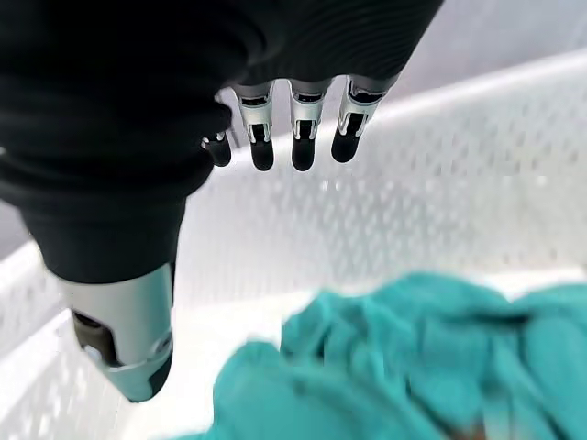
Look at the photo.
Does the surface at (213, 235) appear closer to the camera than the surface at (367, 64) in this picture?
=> no
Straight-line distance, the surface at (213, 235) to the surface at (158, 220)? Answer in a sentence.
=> Taking depth into account, the surface at (213, 235) and the surface at (158, 220) are 0.231m apart.
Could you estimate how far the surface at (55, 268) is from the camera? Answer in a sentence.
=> The range from the camera to the surface at (55, 268) is 0.061m.
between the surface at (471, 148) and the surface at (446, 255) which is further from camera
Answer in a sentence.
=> Comparing the surface at (471, 148) with the surface at (446, 255), the object at greater depth is the surface at (446, 255).
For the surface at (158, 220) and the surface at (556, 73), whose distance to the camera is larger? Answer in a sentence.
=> Between the surface at (158, 220) and the surface at (556, 73), the greater distance from the camera belongs to the surface at (556, 73).
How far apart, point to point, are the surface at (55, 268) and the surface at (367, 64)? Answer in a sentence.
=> The actual distance between the surface at (55, 268) and the surface at (367, 64) is close to 0.099m.
